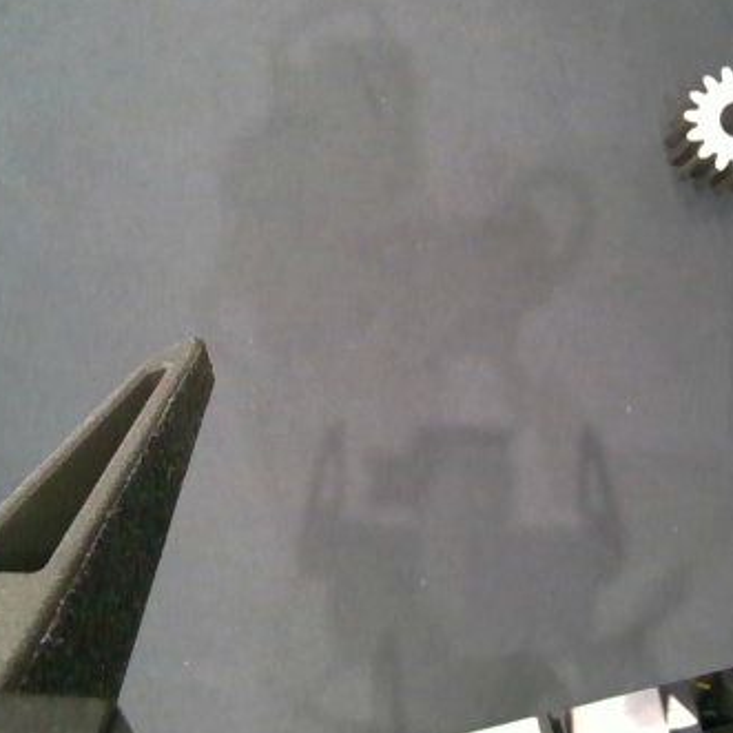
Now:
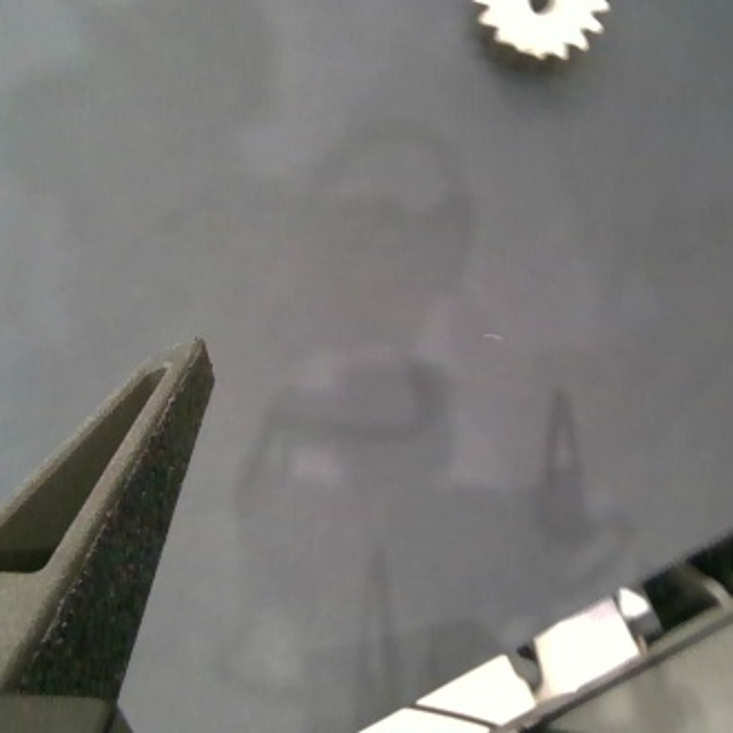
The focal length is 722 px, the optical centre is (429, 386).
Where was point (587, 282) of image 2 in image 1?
[725, 380]
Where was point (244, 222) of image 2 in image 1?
[432, 261]
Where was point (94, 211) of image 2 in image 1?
[310, 225]
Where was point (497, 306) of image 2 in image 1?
[636, 383]
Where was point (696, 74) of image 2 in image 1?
out of view
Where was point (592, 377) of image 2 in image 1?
[710, 468]
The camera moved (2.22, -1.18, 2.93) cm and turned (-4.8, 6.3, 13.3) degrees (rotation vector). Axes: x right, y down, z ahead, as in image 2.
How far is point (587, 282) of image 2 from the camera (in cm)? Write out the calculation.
Same point in image 1: (725, 380)
Lens distortion: small
Corrected for the turn = (725, 380) rotated by (4.8, -6.3, -13.3) degrees = (623, 264)
Disparity in x = 623 − 587 = 36 px
Pixels from centre = 623 − 429 = 194 px
Depth = (focal length × move right − pixels from centre × move ahead) ÷ disparity = (722 × 2.22 − 194 × 2.93) ÷ 36 = (1602.84 − 568.42) ÷ 36 = 1034.42 ÷ 36 = 28.7 cm
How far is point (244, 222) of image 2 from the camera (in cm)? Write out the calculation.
Same point in image 1: (432, 261)
Lens distortion: small
Corrected for the turn = (432, 261) rotated by (4.8, -6.3, -13.3) degrees = (315, 209)
Disparity in x = 315 − 244 = 71 px
Pixels from centre = 315 − 429 = -114 px
Depth = (focal length × move right − pixels from centre × move ahead) ÷ disparity = (722 × 2.22 − (-114) × 2.93) ÷ 71 = (1602.84 − (-334.02)) ÷ 71 = 1936.86 ÷ 71 = 27.3 cm
